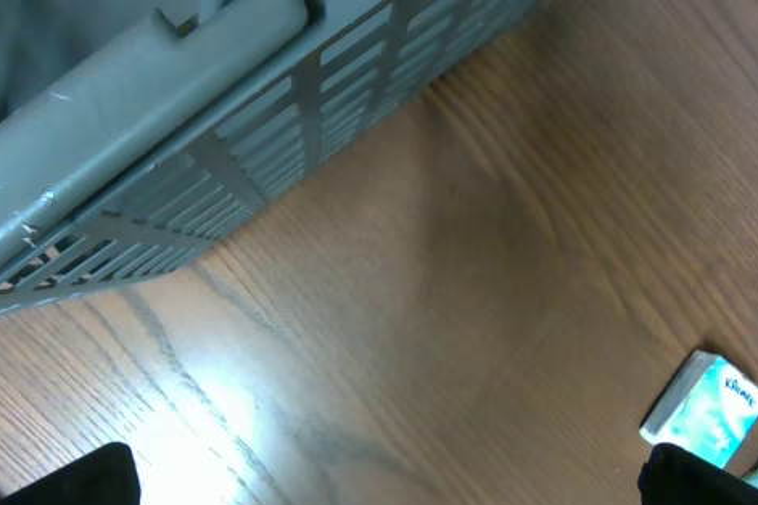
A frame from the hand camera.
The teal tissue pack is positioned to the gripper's right.
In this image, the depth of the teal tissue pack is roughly fourteen inches.
